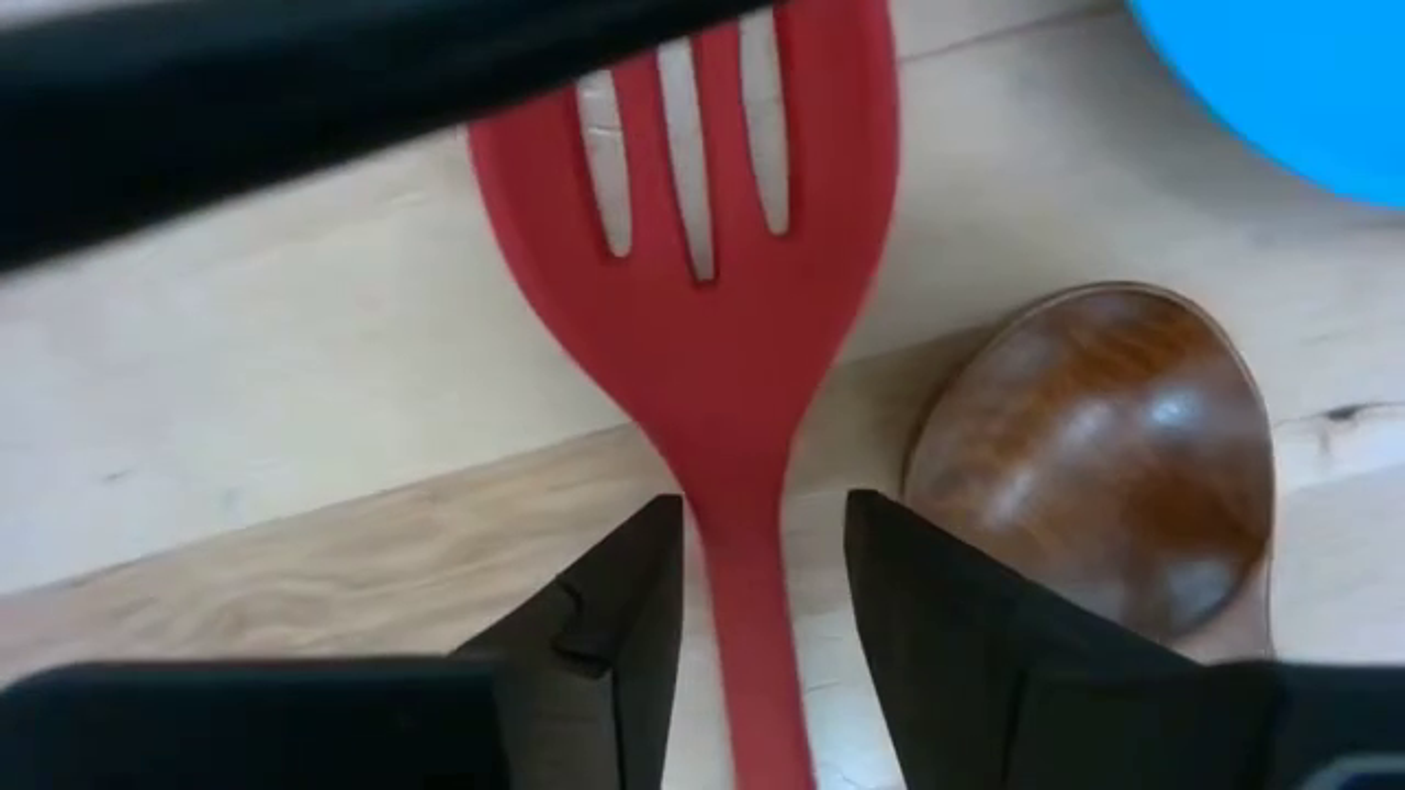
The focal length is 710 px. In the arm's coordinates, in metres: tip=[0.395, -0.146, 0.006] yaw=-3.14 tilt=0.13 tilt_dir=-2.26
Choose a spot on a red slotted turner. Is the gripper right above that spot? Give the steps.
Red slotted turner: pixel (703, 295)
Where the gripper would land: (768, 514)
Offset right in the picture ≈ -0.011 m
Offset up in the picture ≈ 0.035 m
Picture right, in the arm's axes = (cos(yaw), sin(yaw)) = (cos(-3.14), sin(-3.14)) = (-1.000, -0.002)
Picture up, in the arm's axes = (-sin(yaw), cos(yaw)) = (0.002, -1.000)
Move = offset right · picture right + offset up · picture up = -0.011 · (-1.000, -0.002) + 0.035 · (0.002, -1.000) = (0.011, -0.035) m
Goal = tip + move = (0.395, -0.146) + (0.011, -0.035) = (0.406, -0.181) m
Distance to move = √(0.011² + (-0.035)²) = 0.037 m
Lined up (within 0.02 m)? 0.037 ≥ 0.02, so no
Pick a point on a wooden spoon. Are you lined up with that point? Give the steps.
Wooden spoon: pixel (1098, 448)
Where the gripper would land: (768, 514)
Offset right in the picture ≈ 0.051 m
Offset up in the picture ≈ 0.011 m
Picture right, in the arm's axes = (cos(yaw), sin(yaw)) = (cos(-3.14), sin(-3.14)) = (-1.000, -0.002)
Picture up, in the arm's axes = (-sin(yaw), cos(yaw)) = (0.002, -1.000)
Move = offset right · picture right + offset up · picture up = 0.051 · (-1.000, -0.002) + 0.011 · (0.002, -1.000) = (-0.051, -0.011) m
Goal = tip + move = (0.395, -0.146) + (-0.051, -0.011) = (0.344, -0.157) m
Distance to move = √((-0.051)² + (-0.011)²) = 0.052 m
Lined up (within 0.02 m)? 0.052 ≥ 0.02, so no
